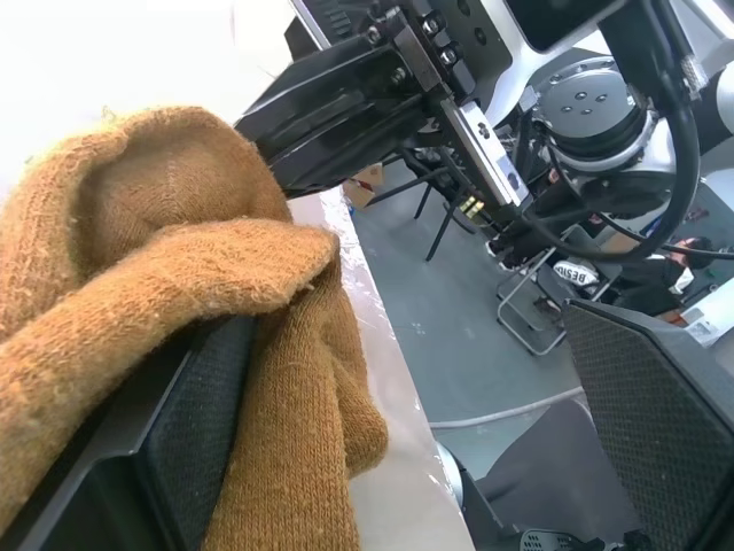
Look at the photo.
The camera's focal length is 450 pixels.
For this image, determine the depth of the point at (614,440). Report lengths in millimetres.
81 mm
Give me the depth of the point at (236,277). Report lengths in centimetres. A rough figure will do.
7 cm
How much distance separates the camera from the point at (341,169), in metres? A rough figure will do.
0.13 m
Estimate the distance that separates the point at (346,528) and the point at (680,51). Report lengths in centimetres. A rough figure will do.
13 cm
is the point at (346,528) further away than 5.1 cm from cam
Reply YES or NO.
YES
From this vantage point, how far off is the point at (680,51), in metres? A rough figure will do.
0.11 m
